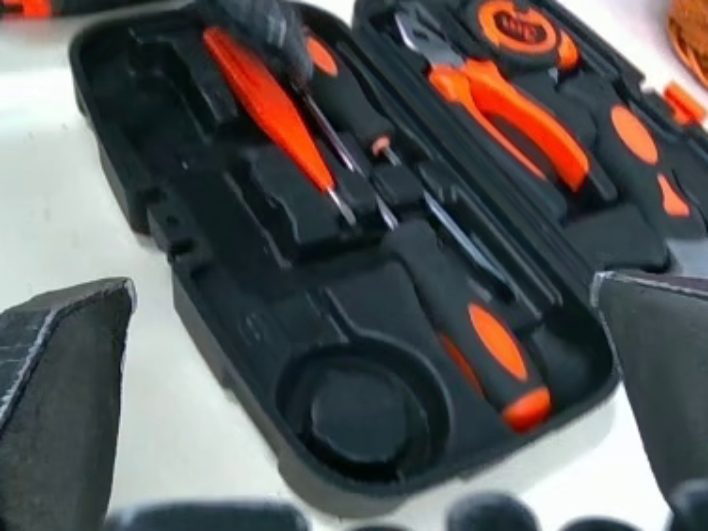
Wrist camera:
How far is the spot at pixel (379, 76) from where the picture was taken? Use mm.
approx. 344 mm
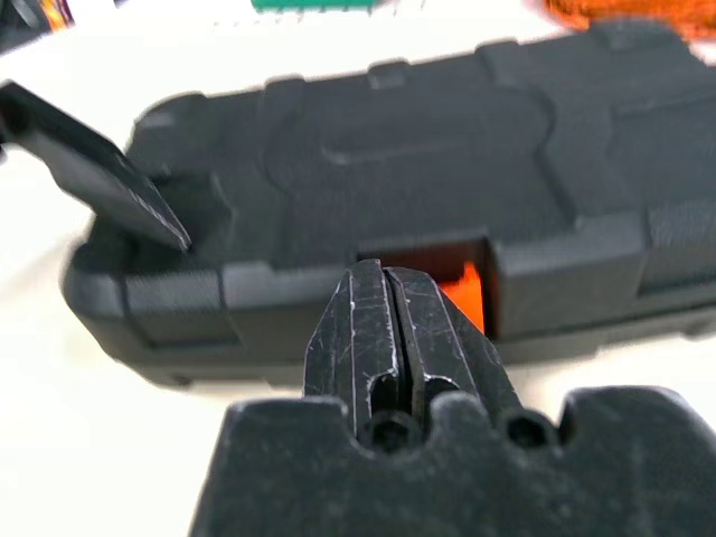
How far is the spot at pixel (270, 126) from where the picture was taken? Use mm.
approx. 180 mm
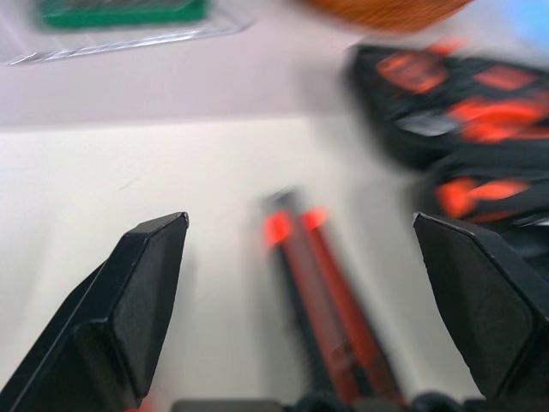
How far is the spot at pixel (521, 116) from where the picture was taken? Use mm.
approx. 229 mm
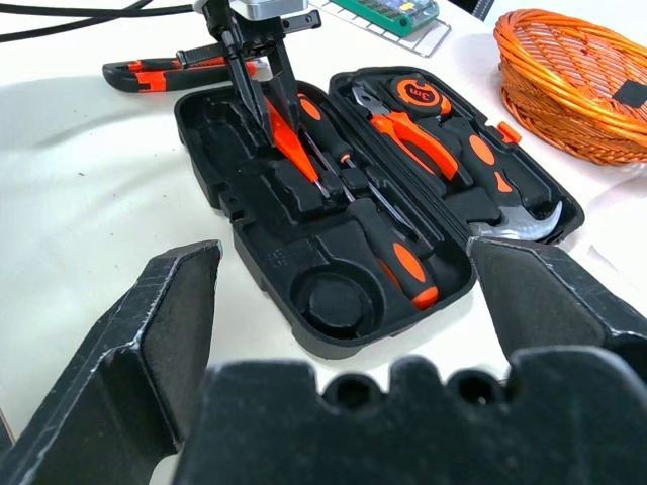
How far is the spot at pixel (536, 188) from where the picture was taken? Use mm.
approx. 345 mm
